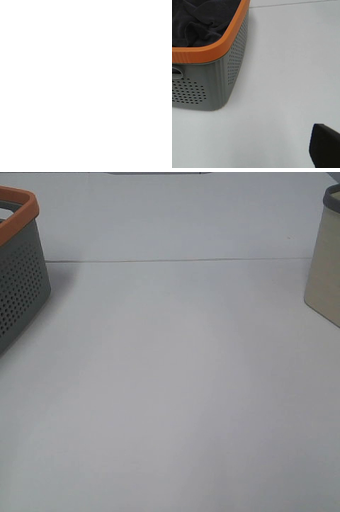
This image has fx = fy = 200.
### How far does the hand have to reach forward to get level with the dark navy-grey terry towel seen at 192,24 in centimeters? A rough figure will do. Say it as you would aloud.
Thirty-nine centimetres

### Gripper needs to go left or right to reach the dark navy-grey terry towel seen at 192,24?
Left

